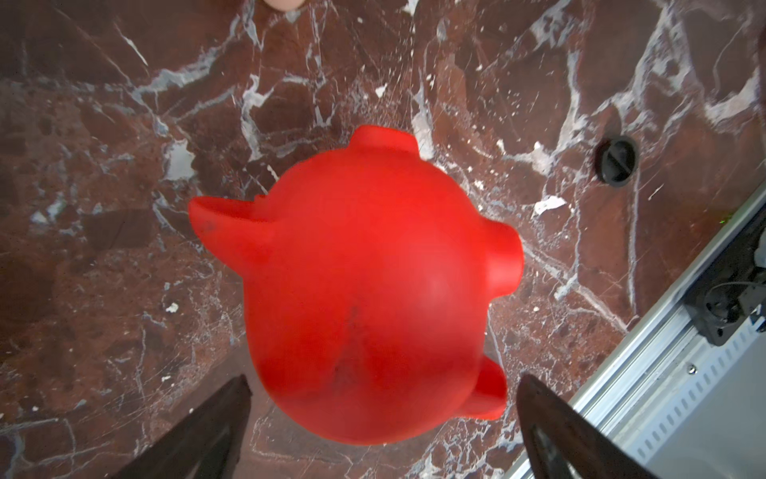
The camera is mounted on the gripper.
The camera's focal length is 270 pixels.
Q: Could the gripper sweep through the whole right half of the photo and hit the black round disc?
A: Yes
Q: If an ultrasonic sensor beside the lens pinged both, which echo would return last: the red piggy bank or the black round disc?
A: The black round disc
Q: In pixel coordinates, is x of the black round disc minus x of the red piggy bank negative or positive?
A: Positive
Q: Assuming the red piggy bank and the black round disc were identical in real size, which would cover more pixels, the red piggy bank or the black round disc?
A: The red piggy bank
